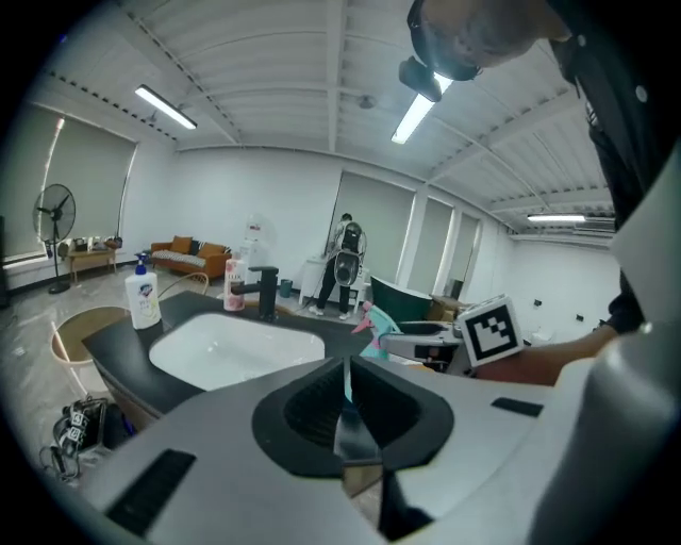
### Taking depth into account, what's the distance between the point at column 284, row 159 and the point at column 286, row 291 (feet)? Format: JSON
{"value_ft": 7.9}

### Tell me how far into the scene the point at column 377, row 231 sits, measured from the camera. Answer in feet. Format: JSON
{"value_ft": 9.8}

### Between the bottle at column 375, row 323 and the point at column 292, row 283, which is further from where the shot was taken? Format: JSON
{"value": "point at column 292, row 283"}

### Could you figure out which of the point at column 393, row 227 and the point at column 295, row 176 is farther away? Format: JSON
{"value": "point at column 393, row 227"}

